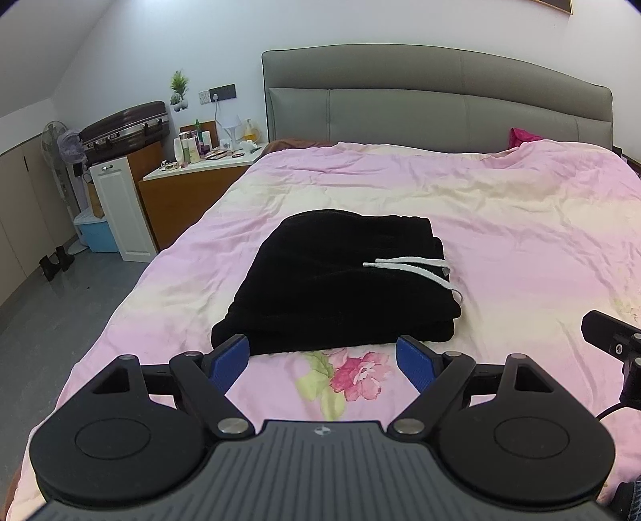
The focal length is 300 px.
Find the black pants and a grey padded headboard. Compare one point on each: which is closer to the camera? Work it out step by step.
Black pants: pixel (341, 280), depth ~ 39.1 cm
Grey padded headboard: pixel (440, 100), depth ~ 109.4 cm
Comparison: 39.1 < 109.4
Closer: black pants
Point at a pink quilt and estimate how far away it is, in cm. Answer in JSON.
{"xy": [521, 249], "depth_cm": 52.1}
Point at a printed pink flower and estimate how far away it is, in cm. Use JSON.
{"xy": [358, 374], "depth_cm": 33.5}
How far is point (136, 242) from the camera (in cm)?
157.5
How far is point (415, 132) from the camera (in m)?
1.146
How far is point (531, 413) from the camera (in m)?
0.054
